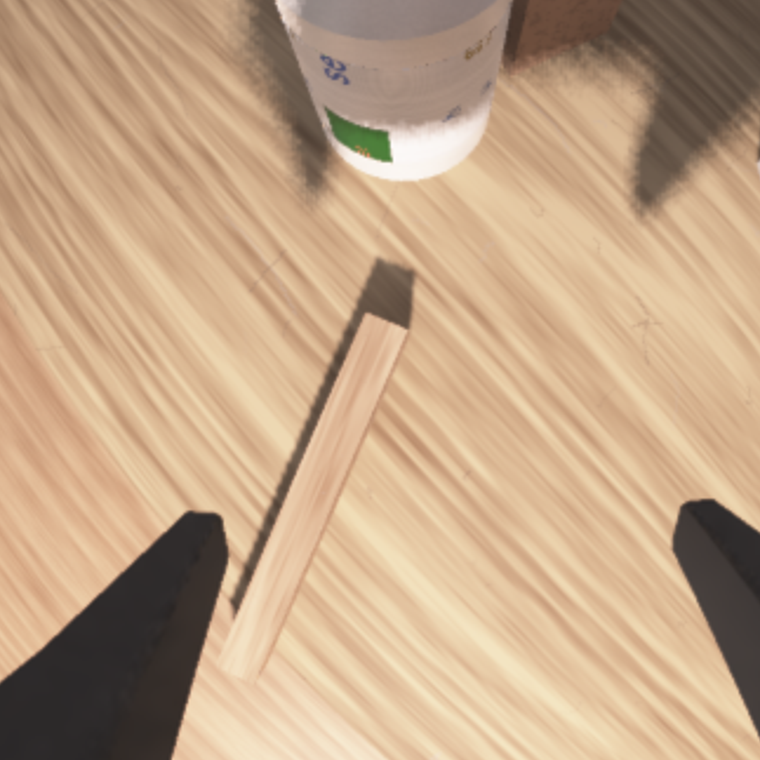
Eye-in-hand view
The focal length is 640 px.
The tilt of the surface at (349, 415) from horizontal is 0 degrees.
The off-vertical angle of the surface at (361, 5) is 33 degrees.
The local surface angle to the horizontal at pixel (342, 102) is 90 degrees.
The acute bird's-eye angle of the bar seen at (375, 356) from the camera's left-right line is 67 degrees.
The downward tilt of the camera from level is 85 degrees.
